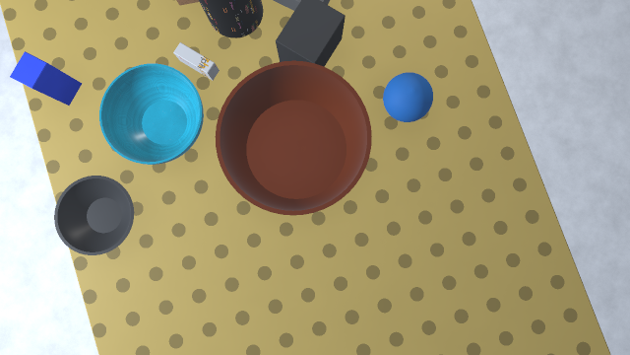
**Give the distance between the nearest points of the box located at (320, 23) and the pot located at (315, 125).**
~7 mm

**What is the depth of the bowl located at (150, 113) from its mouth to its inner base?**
~49 mm

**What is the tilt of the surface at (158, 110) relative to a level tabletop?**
~0 deg

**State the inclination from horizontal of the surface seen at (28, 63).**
~0 deg

